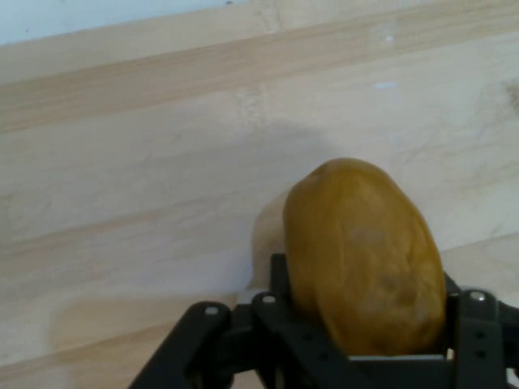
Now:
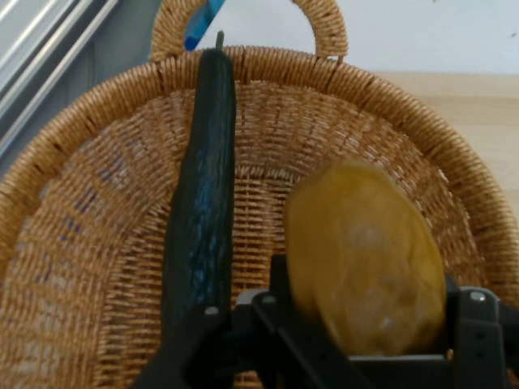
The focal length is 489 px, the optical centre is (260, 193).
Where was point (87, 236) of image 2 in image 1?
out of view
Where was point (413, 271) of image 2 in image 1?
moved
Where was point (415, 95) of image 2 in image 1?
out of view
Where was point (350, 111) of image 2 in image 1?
out of view
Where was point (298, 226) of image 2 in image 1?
moved
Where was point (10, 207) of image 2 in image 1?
out of view
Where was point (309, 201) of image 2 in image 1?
moved
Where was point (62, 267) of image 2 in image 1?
out of view
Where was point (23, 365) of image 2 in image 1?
out of view
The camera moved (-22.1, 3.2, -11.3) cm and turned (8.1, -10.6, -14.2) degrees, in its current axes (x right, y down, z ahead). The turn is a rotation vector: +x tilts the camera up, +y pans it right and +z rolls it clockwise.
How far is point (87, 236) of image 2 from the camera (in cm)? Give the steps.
In image 1: out of view, so can't triangulate
Depth ≈ 28.6 cm
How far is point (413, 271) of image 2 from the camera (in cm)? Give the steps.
In image 1: it moved, so can't triangulate
Depth ≈ 13.5 cm
